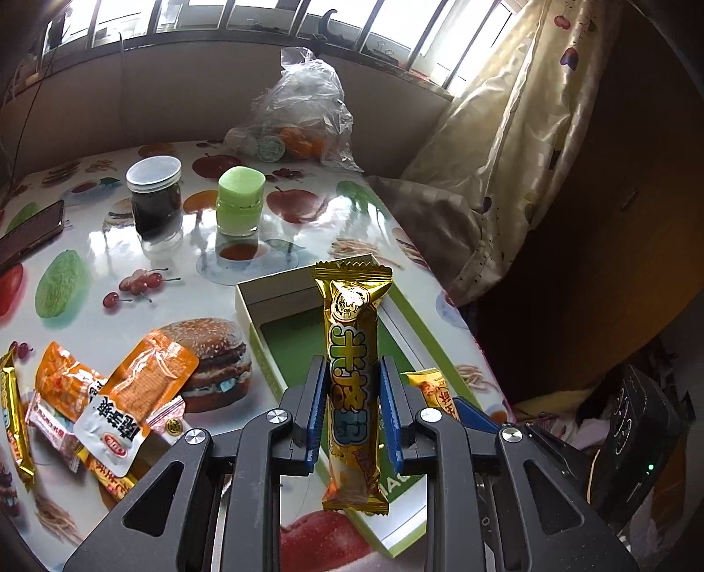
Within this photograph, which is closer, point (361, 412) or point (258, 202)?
point (361, 412)

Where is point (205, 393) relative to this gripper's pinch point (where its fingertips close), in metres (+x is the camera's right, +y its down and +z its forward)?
(-0.113, 0.041, 0.051)

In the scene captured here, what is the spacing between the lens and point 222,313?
0.743 ft

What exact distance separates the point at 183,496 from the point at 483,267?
0.690m

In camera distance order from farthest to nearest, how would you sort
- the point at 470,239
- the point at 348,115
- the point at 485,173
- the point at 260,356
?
the point at 470,239 → the point at 485,173 → the point at 348,115 → the point at 260,356

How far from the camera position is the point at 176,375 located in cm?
17.4

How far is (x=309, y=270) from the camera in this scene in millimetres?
249

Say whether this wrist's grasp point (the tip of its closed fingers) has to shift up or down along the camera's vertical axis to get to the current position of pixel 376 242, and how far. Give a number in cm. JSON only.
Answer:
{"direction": "up", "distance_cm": 10.8}

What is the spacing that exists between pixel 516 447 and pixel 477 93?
75.6 cm

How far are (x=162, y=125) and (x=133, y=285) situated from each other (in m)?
0.373

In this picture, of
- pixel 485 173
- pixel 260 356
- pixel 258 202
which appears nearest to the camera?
pixel 260 356

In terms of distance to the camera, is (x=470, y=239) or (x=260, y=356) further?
(x=470, y=239)

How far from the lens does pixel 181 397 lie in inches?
6.21

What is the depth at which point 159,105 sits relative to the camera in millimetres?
311

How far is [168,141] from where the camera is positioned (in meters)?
0.374

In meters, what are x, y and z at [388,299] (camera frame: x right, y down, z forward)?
(0.040, 0.004, 0.285)

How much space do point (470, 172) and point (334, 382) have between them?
695 mm

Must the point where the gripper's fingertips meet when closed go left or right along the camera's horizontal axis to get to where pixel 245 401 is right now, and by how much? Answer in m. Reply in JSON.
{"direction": "left", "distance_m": 0.081}

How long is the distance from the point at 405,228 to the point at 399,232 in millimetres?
246

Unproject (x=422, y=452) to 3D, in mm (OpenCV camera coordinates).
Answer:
(21, 46, 68)

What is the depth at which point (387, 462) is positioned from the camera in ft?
0.637

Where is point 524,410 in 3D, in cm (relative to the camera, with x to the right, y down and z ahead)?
(60.1, 39.5, 73.1)

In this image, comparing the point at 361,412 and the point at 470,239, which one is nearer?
the point at 361,412

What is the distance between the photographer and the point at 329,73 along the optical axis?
30.0 cm

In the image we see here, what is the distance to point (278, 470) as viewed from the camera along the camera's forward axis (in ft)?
0.217

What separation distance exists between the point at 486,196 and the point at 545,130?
9.46 inches

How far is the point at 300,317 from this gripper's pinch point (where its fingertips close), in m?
0.130
